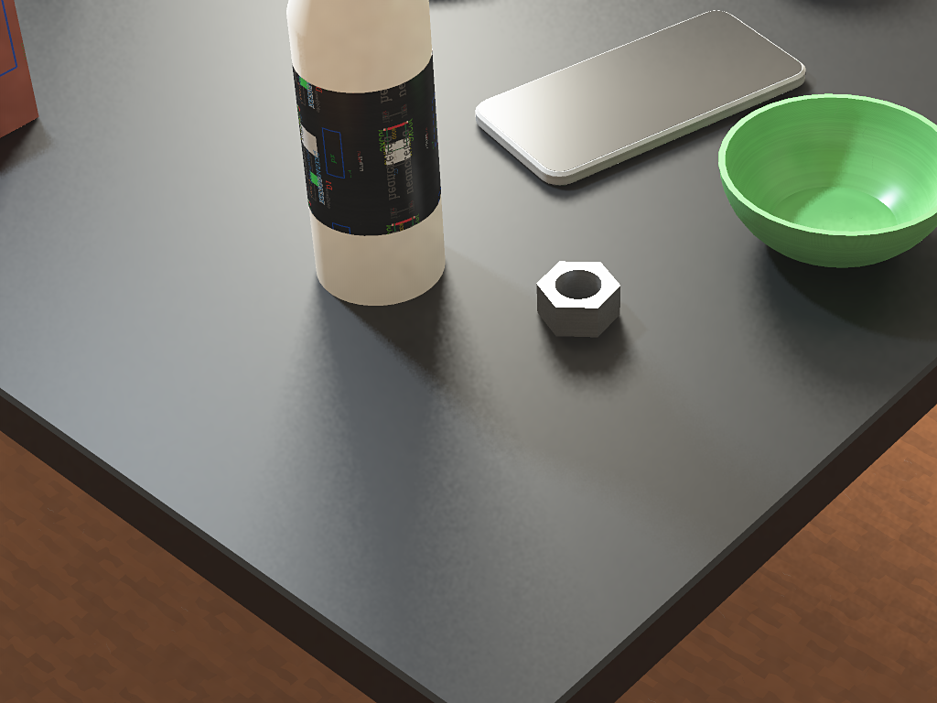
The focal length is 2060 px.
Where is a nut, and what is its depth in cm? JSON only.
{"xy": [578, 298], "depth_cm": 93.2}
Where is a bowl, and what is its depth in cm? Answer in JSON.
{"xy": [833, 178], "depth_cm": 98.1}
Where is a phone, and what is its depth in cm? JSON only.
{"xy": [638, 96], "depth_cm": 103.8}
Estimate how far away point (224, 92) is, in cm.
107.1
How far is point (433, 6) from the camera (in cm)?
112.6
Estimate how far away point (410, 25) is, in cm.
85.1
